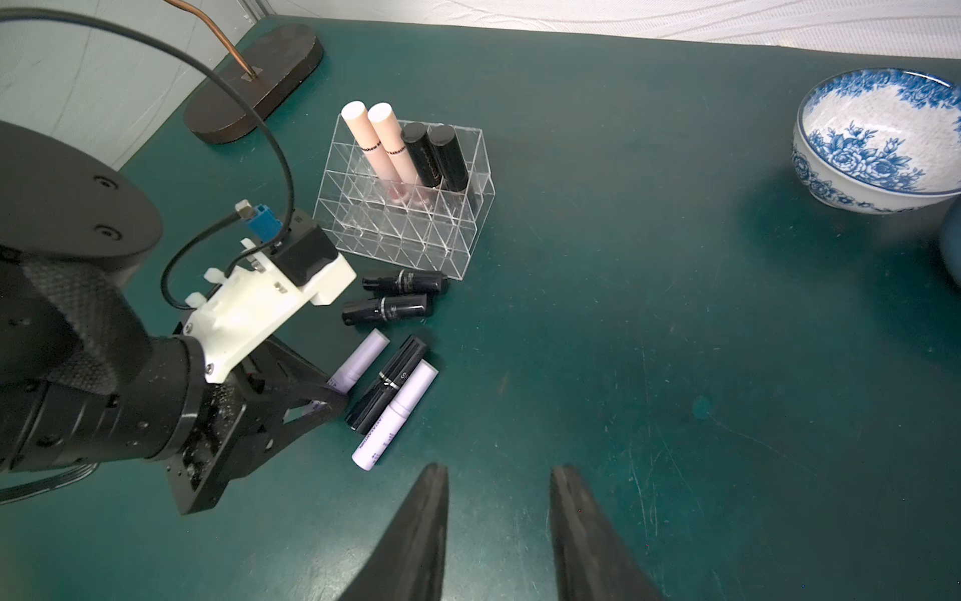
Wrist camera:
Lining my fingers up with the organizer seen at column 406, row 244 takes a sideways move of 8.7 cm left.
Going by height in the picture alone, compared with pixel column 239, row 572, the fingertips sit higher.
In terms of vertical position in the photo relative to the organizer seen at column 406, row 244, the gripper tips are further down.
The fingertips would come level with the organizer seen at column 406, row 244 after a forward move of 25.7 cm.
